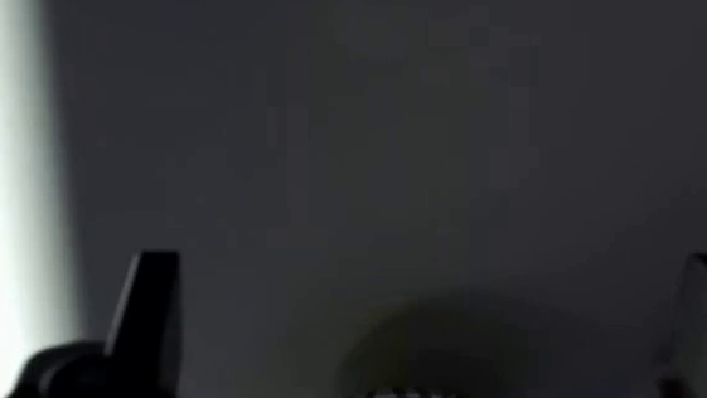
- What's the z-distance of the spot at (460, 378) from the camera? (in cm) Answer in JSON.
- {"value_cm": 50.2}
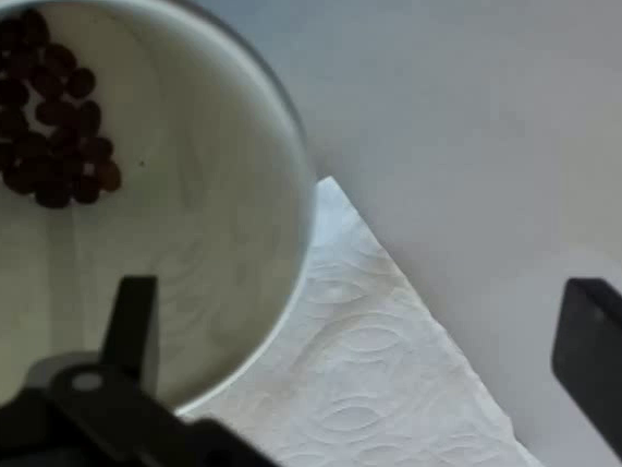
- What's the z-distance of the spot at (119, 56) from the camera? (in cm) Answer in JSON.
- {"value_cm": 23.7}
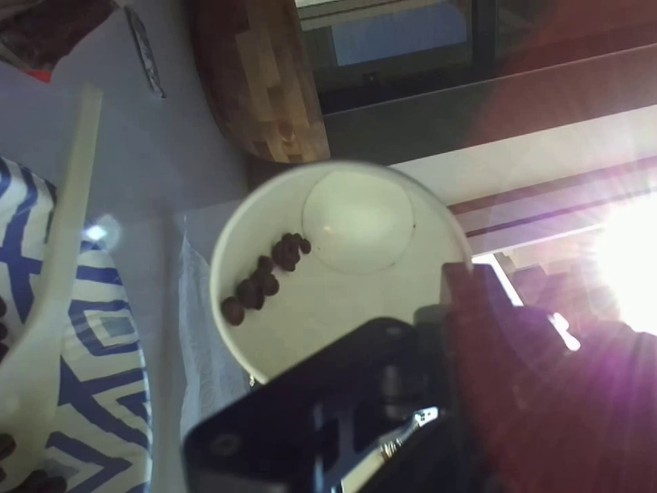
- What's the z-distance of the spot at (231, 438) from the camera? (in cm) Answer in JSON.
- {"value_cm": 8.6}
